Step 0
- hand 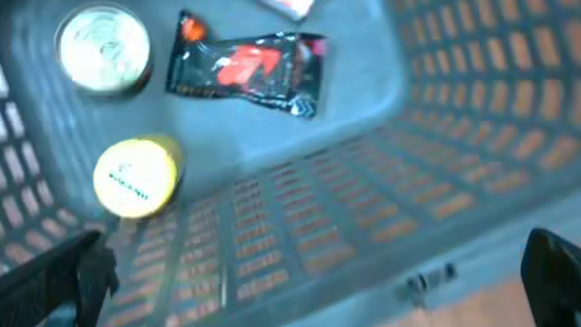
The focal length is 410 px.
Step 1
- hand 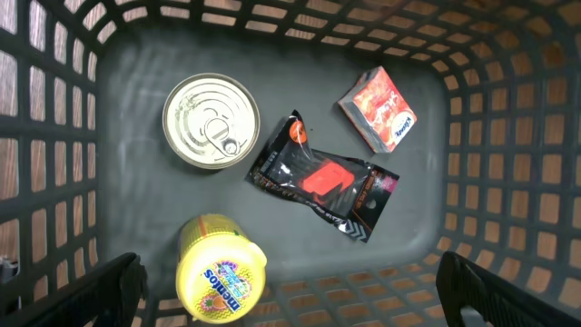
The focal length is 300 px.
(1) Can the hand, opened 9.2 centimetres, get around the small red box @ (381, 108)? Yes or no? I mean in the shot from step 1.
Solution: yes
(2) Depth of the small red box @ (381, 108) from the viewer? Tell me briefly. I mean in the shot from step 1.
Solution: The small red box @ (381, 108) has a depth from the camera of 28.9 centimetres.
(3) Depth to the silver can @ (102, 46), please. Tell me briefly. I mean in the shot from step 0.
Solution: In camera coordinates, the silver can @ (102, 46) has a depth of 35.0 centimetres.
